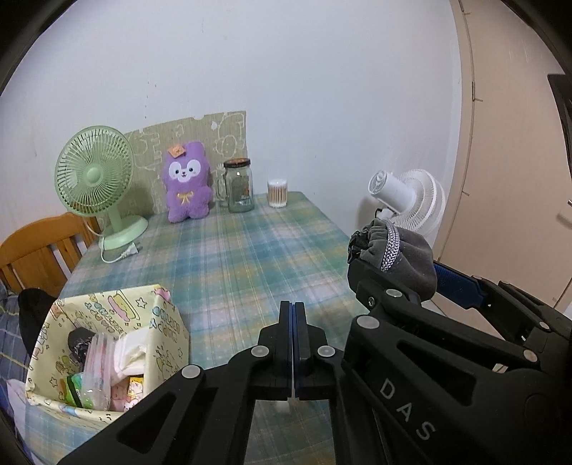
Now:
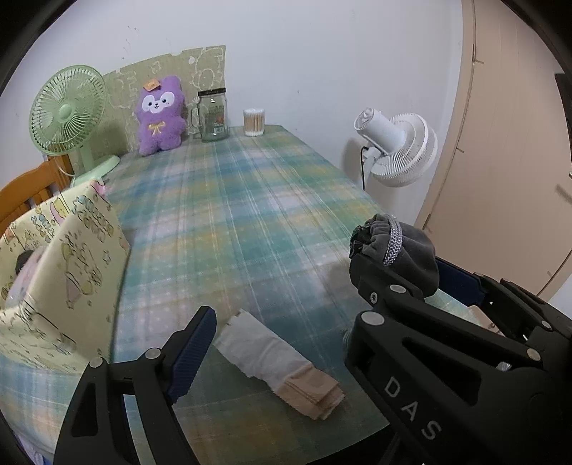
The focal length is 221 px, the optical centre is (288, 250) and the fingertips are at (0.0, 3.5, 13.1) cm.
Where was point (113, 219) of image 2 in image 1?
[177, 316]
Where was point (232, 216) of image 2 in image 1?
[278, 308]
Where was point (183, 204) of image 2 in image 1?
[229, 291]
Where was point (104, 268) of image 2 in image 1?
[180, 362]
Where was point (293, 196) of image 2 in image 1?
[325, 285]
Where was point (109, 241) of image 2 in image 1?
[179, 338]
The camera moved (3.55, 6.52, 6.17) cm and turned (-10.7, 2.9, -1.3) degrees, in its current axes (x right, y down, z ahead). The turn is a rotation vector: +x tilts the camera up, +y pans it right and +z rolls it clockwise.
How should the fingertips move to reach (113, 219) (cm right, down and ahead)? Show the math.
Same point in image 1: (177, 316)
Lens distortion: too large to triangulate
Estimated depth ~ 17.3 cm
Right of the camera ~ -18.1 cm
Down from the camera ~ -3.2 cm
From the fingertips = (right, down, depth) - fingertips = (-18.1, -3.2, 17.3) - (0.0, 3.5, 13.1) = (-18.1, -6.7, 4.2) cm
Would the fingertips close on that exact spot? no
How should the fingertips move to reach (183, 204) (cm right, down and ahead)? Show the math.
Same point in image 1: (229, 291)
Lens distortion: too large to triangulate
Estimated depth ~ 27.9 cm
Right of the camera ~ -14.7 cm
Down from the camera ~ -6.5 cm
From the fingertips = (right, down, depth) - fingertips = (-14.7, -6.5, 27.9) - (0.0, 3.5, 13.1) = (-14.7, -10.0, 14.8) cm
Would the fingertips close on that exact spot? no
